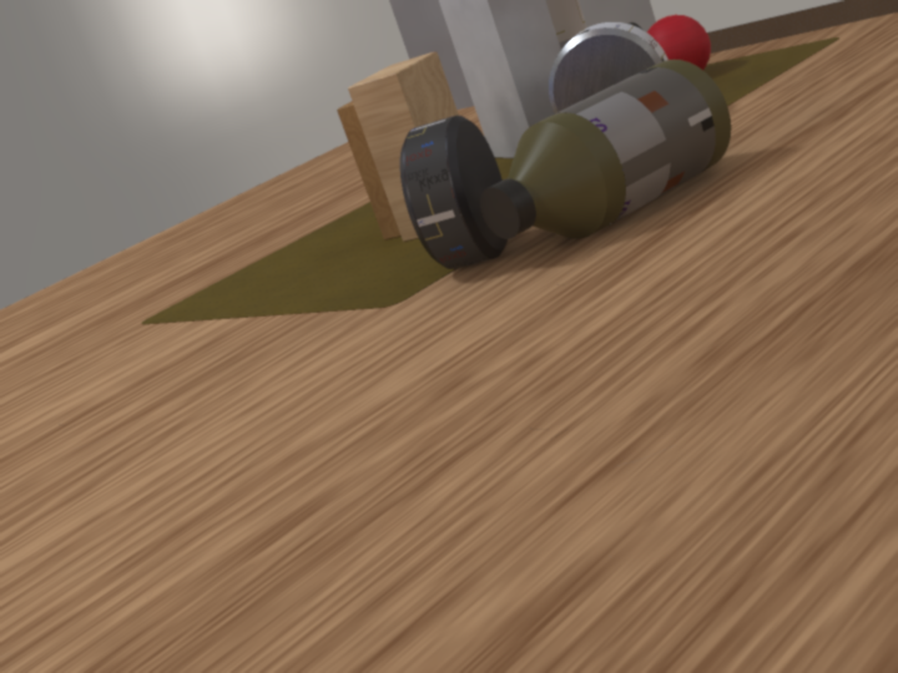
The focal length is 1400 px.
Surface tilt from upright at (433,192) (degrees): 16
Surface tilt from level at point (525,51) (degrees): 90
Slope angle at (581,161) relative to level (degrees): 72
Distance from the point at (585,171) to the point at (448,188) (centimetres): 7.6
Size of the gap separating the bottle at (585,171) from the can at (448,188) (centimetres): 0.7
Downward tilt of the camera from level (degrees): 16
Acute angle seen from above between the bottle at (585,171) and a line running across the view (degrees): 40
